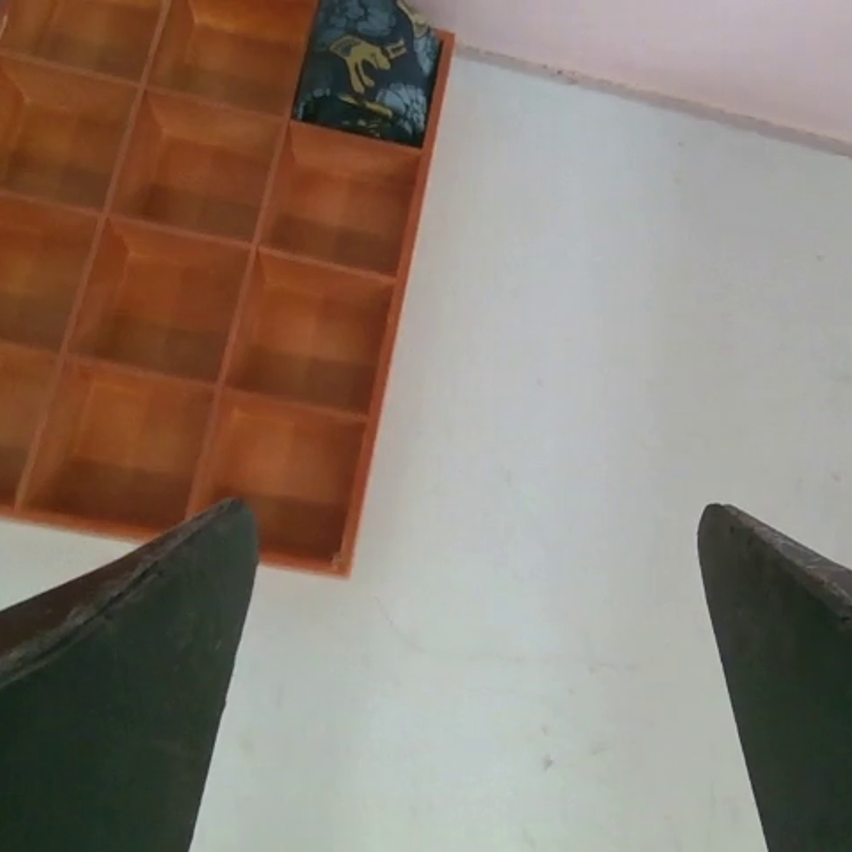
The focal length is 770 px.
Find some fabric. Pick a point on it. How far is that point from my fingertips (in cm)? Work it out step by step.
Where the fingertips would meet: pixel (471, 518), depth ≈ 14.9 cm
Fabric: pixel (371, 52), depth ≈ 44.4 cm
Forward = object depth - fingertip depth = 44.4 - 14.9 = 29.5 cm
Right of the fingertips ≈ -6.3 cm
Down from the fingertips ≈ -23.7 cm
Straight-line distance = √(forward² + right² + down²) = √(29.5² + (-6.3)² + (-23.7)²) = 38.4 cm
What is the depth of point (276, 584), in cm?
44.9
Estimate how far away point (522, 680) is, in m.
0.463
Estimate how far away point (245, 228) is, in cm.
46.9
